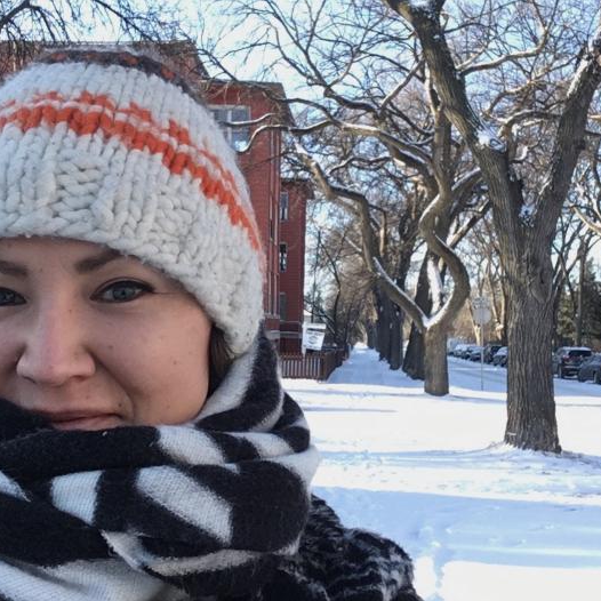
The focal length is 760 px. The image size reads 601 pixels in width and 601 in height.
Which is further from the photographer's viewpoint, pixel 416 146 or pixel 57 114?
pixel 416 146

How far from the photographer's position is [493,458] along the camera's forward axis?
9.43 m

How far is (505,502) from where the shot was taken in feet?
23.1

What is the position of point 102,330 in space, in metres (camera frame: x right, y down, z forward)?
(-0.28, 0.04, 1.06)

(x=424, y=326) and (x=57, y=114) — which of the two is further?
(x=424, y=326)

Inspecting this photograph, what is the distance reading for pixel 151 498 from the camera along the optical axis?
3.12 ft

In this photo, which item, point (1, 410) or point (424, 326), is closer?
point (1, 410)

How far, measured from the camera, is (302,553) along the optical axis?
133 cm

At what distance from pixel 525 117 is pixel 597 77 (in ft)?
8.78

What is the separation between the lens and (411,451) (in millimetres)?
10065

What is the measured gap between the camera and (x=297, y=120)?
58.4 ft

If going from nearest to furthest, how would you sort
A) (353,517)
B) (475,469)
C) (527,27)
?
(353,517) → (475,469) → (527,27)

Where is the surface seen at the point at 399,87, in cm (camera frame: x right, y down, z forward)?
(226, -487, 1719)

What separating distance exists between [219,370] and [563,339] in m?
59.9

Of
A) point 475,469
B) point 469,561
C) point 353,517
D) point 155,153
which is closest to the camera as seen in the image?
point 155,153

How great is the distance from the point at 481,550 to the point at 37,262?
16.7ft

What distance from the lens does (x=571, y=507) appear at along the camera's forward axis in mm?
6848

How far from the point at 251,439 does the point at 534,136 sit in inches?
728

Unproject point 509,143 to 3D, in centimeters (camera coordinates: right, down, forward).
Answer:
(296, -223, 1069)

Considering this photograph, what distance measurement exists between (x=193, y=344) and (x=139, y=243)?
0.19 meters

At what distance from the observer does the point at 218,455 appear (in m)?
1.05

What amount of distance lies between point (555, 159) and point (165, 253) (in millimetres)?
9153

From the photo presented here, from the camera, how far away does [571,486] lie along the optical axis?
778 centimetres
